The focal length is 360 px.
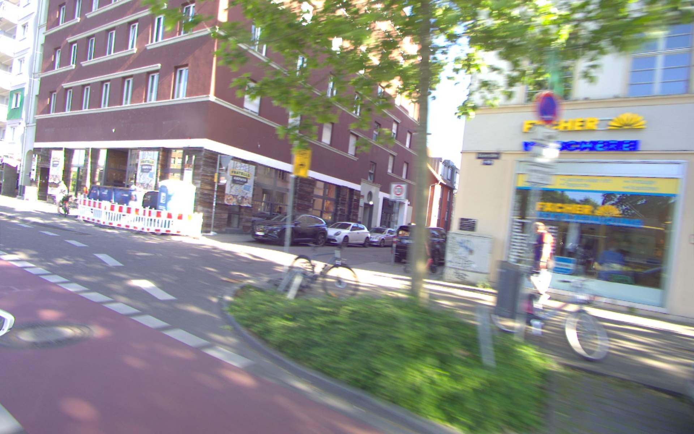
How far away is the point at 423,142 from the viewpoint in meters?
4.70

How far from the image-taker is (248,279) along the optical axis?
338 inches

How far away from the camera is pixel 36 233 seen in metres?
12.3

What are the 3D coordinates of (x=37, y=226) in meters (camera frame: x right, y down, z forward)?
(-12.48, -0.01, 14.31)

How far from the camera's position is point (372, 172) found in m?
31.8

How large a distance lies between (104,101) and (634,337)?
28.1m

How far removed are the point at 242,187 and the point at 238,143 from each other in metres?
2.23

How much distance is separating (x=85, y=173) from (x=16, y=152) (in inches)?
499

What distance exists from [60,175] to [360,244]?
2149cm

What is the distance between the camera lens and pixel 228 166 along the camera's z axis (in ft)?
58.3

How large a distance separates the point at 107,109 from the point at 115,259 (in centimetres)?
1854

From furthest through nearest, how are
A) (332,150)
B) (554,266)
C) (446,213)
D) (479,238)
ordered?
(446,213), (332,150), (479,238), (554,266)

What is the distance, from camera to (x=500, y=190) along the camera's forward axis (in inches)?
398

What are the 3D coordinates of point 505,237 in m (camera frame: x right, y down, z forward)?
(4.40, 0.27, 9.99)

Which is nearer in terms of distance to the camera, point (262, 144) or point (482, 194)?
point (482, 194)

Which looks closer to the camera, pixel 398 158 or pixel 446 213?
pixel 398 158

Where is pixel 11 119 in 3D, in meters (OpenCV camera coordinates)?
(-28.82, -8.80, 30.51)

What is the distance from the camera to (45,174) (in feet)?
88.6

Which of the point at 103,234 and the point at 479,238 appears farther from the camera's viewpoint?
the point at 103,234

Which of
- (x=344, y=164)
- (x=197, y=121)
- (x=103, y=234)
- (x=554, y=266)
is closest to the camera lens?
(x=554, y=266)

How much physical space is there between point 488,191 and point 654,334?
4926 millimetres

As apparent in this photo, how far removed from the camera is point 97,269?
7.15m

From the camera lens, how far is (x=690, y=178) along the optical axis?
8.04 metres
